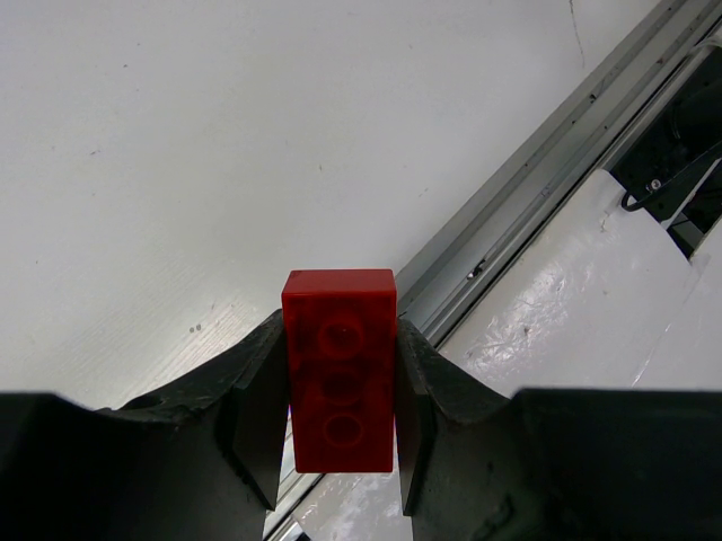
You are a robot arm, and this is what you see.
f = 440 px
Ranking the spot at x=396, y=33 and the red lego at x=337, y=338 by distance from the camera, which comes out farther?
The spot at x=396, y=33.

how far away is the spot at x=123, y=129 from the red lego at x=337, y=338
(in inches)
12.6 inches.

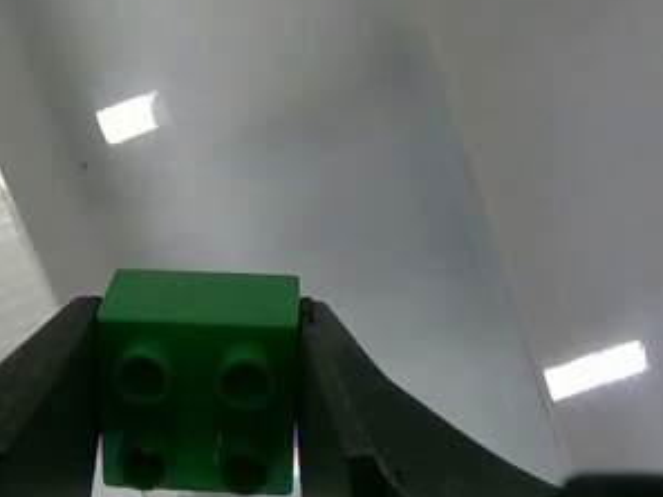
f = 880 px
Ranking the dark green brick at x=200, y=383 and the spot at x=299, y=166 by distance from the camera, which comes out farther?
The spot at x=299, y=166.

how far away is the dark green brick at x=200, y=383 from the spot at x=444, y=372
(in inches)
4.1 inches.

